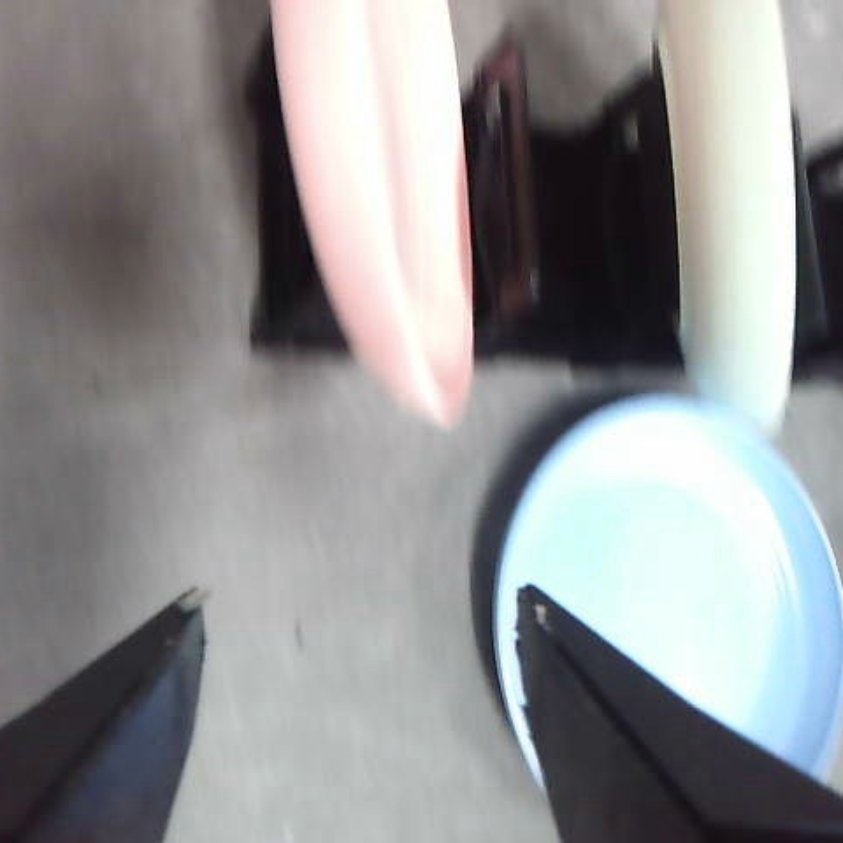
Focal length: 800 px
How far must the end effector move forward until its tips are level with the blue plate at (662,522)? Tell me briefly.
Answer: 9.7 inches along the approach axis.
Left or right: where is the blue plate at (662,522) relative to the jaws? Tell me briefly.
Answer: Looks like right.
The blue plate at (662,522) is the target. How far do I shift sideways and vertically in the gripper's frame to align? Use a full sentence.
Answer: It's 5.8 inches right and 4.4 inches down in the gripper's frame.
